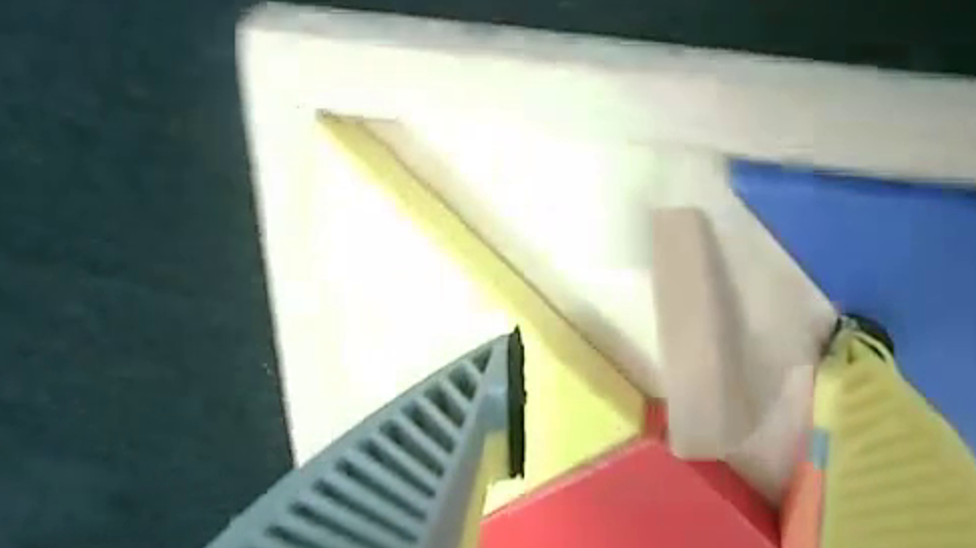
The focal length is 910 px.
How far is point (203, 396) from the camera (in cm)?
15.8
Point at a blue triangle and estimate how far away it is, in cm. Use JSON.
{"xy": [960, 267], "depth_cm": 12.1}
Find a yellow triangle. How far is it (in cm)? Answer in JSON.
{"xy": [585, 408], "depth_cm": 14.1}
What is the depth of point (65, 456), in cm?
17.1
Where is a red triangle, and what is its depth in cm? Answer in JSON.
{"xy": [649, 532], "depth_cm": 15.7}
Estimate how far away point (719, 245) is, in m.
0.126
